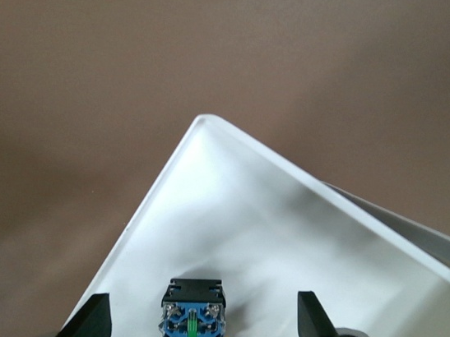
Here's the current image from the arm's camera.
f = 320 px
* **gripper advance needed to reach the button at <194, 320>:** 0.8 centimetres
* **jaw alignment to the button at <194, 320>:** 0.6 centimetres to the left, 1.7 centimetres down
